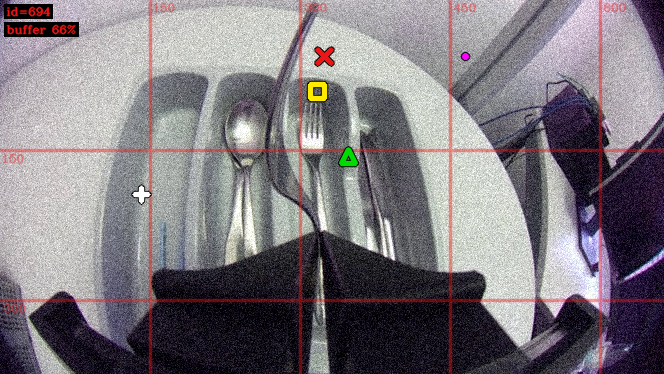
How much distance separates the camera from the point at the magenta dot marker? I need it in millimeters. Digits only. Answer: 547
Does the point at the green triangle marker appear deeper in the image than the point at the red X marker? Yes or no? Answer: No.
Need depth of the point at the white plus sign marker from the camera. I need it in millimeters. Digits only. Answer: 175
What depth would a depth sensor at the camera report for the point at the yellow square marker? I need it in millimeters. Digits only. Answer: 227
